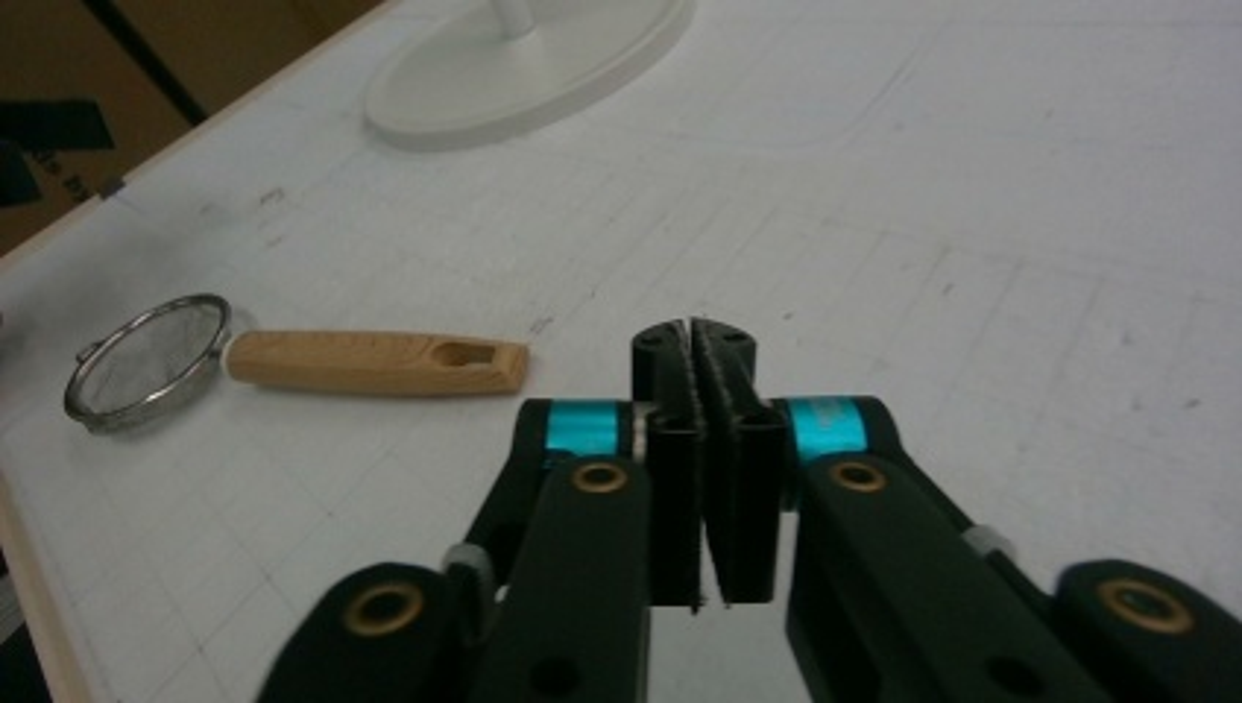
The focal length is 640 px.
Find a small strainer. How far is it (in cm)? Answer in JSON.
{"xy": [144, 373], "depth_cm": 28.3}
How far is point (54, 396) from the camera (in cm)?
29.5
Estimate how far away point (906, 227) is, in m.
0.200
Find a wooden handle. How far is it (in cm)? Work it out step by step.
Location: (338, 361)
Endpoints: (374, 332), (374, 393)
Apparent size = 393 - 332 = 61 px
Actual size ≈ 2.1 cm
Distance = focal length * actual size / apparent size = 640 * 2.1 / 61 = 22.0 cm
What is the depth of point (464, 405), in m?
0.208
